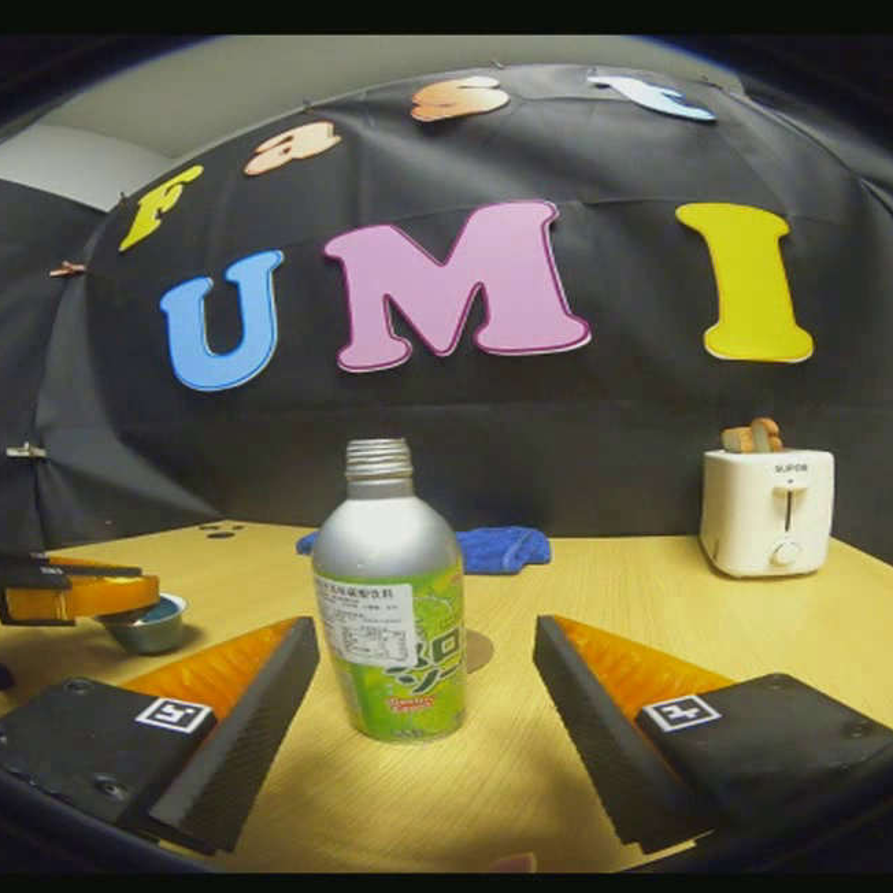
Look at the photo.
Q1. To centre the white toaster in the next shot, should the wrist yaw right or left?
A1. Right.

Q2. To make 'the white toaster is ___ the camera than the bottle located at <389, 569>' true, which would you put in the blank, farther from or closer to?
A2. Farther from.

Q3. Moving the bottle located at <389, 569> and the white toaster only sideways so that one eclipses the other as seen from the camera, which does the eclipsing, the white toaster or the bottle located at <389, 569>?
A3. The bottle.

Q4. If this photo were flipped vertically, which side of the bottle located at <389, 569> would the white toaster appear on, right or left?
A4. Right.

